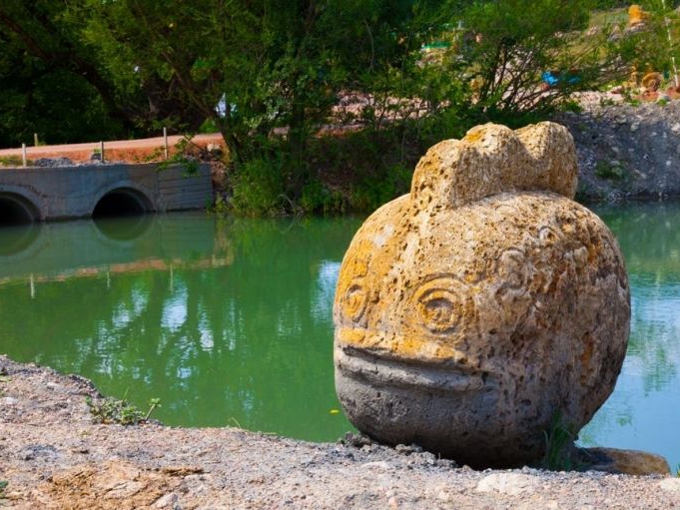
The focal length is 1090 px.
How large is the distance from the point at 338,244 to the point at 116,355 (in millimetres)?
9288

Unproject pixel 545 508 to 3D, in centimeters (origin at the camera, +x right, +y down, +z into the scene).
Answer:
(91, 113, 483)

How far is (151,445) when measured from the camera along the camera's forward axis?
243 inches

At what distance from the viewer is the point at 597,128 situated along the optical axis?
28.7m

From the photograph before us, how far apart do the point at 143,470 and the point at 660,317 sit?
914 centimetres

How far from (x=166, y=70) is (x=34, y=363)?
16.5 meters

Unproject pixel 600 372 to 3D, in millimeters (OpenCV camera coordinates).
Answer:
(1557, 704, 6502)

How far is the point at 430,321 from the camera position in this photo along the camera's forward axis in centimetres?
596

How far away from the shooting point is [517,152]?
6.52 meters

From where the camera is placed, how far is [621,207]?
26.3 meters

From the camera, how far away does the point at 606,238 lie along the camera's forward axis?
6.54m

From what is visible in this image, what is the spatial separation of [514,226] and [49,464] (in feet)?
9.19

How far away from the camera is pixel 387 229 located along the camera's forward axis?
6386 mm

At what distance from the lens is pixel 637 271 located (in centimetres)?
1706

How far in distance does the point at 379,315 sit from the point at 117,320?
851 cm

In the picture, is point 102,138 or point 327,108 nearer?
point 327,108

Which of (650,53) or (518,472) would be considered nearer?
(518,472)

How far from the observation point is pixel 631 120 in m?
29.0

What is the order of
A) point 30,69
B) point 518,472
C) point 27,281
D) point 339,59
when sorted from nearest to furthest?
point 518,472 → point 27,281 → point 339,59 → point 30,69

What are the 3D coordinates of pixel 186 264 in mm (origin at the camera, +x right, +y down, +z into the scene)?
(-2688, 175, 19035)

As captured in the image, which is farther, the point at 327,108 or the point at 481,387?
the point at 327,108

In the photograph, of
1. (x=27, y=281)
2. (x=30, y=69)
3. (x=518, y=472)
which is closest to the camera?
(x=518, y=472)

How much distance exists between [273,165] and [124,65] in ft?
13.8
